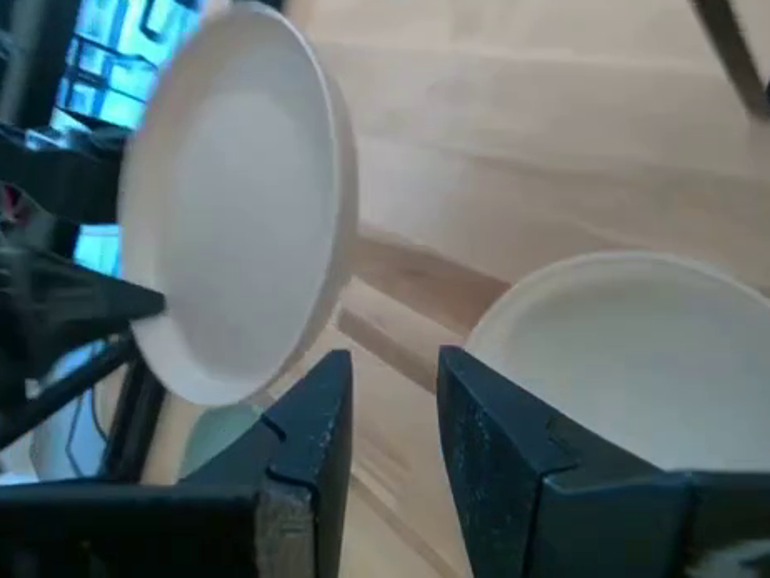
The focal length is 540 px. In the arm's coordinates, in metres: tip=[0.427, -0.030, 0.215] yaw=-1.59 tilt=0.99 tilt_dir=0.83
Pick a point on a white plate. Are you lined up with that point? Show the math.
White plate: pixel (237, 205)
Where the gripper would land if lowered vertically: (713, 388)
Error right in the image ~ -0.160 m
Error up in the image ~ 0.095 m
Image right, in the arm's axes = (cos(yaw), sin(yaw)) = (cos(-1.59), sin(-1.59)) = (-0.019, -1.000)
Image up, in the arm's axes = (-sin(yaw), cos(yaw)) = (1.000, -0.019)
Move = error right * image right + error up * image up = -0.160 * (-0.019, -1.000) + 0.095 * (1.000, -0.019) = (0.098, 0.158) m
Target = tip + move = (0.427, -0.030) + (0.098, 0.158) = (0.525, 0.128) m
Distance to move = sqrt(0.098**2 + 0.158**2) = 0.186 m
Lined up (within 0.02 m)? 0.186 >= 0.02, so no
